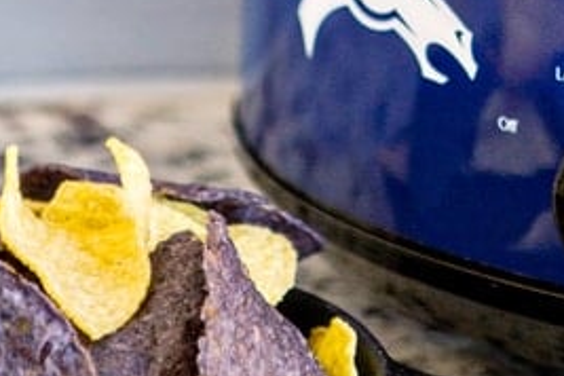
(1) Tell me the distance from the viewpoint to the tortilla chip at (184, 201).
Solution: about 0.831 meters
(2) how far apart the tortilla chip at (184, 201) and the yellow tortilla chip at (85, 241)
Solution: about 0.036 meters
